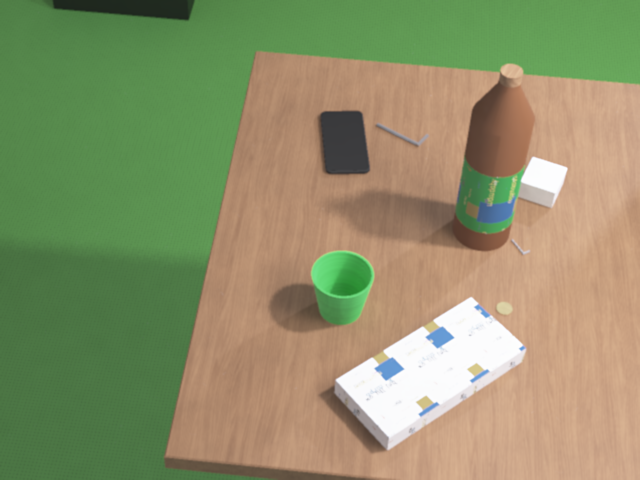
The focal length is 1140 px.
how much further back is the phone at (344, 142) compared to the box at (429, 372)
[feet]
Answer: The difference in camera distance, the phone at (344, 142) minus the box at (429, 372), is 1.1 ft.
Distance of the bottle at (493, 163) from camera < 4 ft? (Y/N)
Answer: N.
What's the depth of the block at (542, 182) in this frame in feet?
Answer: As far as I can tell, the block at (542, 182) is 5.8 ft from the camera.
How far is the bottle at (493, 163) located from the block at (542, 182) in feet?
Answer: The bottle at (493, 163) and the block at (542, 182) are 0.7 ft apart.
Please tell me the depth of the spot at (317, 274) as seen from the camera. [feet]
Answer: Looking through the camera, the spot at (317, 274) is about 5.3 ft away.
